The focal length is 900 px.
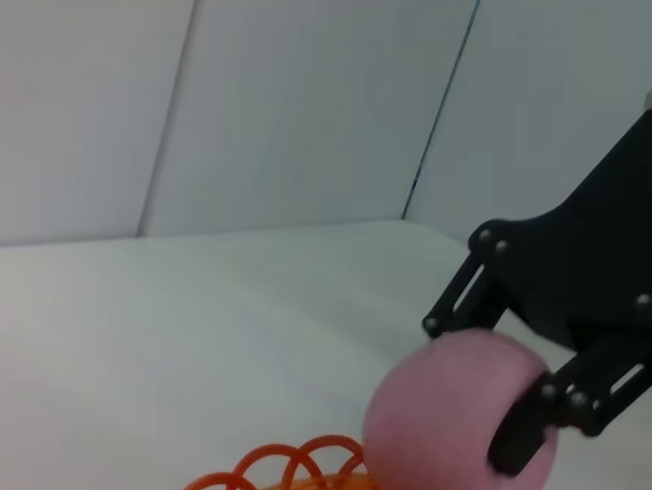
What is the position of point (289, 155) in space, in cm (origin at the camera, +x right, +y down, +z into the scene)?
(-2.8, -6.9, 69.9)

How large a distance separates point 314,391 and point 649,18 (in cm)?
48.4

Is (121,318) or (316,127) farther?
(316,127)

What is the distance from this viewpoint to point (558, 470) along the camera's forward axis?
45.7cm

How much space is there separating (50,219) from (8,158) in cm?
5.3

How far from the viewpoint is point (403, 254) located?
0.77 m

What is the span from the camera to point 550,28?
2.636 feet

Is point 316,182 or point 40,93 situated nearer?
point 40,93

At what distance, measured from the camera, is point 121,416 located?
0.38 m

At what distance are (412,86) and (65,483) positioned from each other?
553 millimetres

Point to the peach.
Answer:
(444, 431)

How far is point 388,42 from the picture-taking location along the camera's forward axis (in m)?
0.74

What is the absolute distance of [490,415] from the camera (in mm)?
263

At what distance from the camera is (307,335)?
1.733 ft

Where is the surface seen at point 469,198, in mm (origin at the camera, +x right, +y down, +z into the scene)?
(137, -44, 861)

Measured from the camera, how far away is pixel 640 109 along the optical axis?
769 millimetres

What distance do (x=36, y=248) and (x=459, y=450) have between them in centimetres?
35.1
